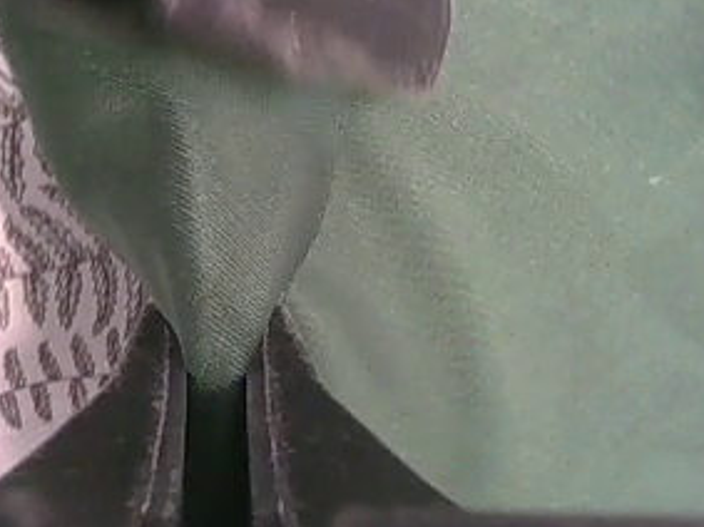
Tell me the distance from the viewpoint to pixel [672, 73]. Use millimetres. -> 169 mm
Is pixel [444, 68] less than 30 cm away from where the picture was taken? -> Yes
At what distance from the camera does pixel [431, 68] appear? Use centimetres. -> 13.9 cm
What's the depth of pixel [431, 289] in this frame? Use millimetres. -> 165 mm
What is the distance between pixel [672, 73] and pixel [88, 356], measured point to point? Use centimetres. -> 10.7 cm
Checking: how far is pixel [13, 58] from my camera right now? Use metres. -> 0.133 m
